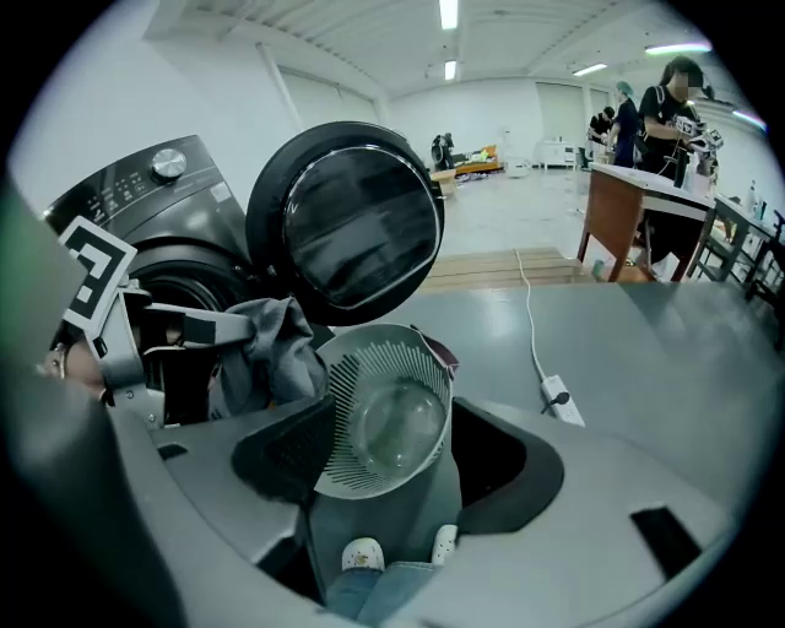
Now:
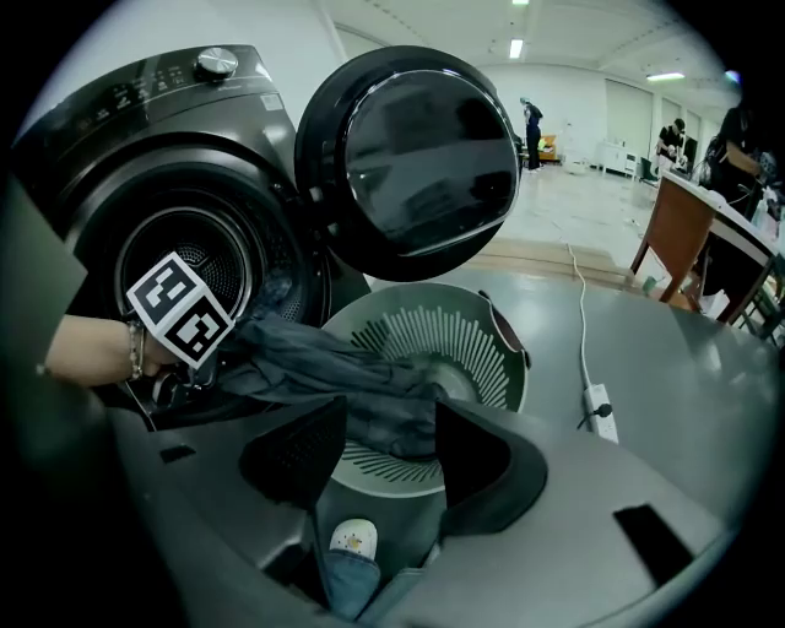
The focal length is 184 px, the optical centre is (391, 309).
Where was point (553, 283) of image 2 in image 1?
[501, 291]
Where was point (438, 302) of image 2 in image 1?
[385, 337]
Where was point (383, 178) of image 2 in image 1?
[322, 248]
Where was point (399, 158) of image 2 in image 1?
[331, 232]
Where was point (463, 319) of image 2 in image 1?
[407, 347]
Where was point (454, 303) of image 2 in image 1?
[397, 336]
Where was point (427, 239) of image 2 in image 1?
[367, 290]
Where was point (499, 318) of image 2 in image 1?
[432, 342]
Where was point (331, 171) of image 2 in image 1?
[279, 252]
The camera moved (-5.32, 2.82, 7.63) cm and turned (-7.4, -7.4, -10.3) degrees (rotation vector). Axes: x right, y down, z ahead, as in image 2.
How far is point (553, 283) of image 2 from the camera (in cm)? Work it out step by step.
Match in image 1: (501, 291)
Lens distortion: too large to triangulate
Depth by eye ≈ 57.7 cm
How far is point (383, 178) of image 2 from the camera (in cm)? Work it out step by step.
Match in image 1: (322, 248)
Lens distortion: too large to triangulate
Depth by eye ≈ 24.6 cm
